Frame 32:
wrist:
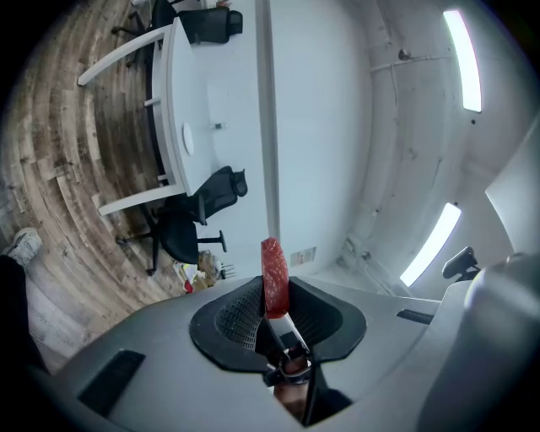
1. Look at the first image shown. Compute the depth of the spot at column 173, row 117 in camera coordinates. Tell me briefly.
0.39 m or so.
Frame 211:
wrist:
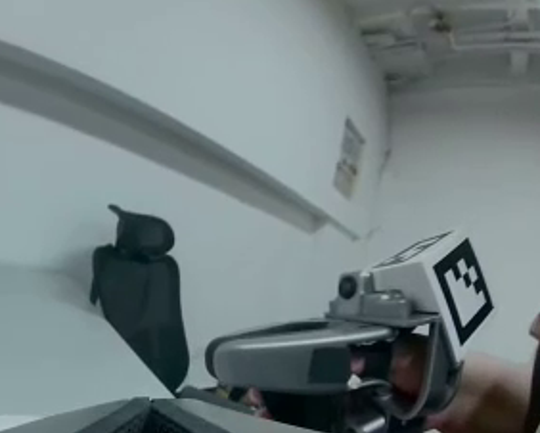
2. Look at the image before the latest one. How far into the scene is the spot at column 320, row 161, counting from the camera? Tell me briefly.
Approximately 1.61 m.
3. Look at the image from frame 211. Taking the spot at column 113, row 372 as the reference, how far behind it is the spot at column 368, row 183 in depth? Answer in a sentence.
It's 2.46 m farther away.
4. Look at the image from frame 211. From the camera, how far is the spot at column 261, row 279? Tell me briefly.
Close to 1.99 m.
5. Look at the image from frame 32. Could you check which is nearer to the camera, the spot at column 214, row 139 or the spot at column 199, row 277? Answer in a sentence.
The spot at column 214, row 139 sits closer.
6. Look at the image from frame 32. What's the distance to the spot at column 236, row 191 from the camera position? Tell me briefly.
1.41 m.
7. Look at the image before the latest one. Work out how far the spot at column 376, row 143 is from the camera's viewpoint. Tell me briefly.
1.53 m, roughly.
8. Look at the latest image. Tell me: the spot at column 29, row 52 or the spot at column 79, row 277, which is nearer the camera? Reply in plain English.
The spot at column 29, row 52, by the look of it.
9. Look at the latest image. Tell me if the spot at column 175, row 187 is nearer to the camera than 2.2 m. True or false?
true
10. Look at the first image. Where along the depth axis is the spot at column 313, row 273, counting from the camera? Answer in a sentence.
I'd estimate 3.02 m.
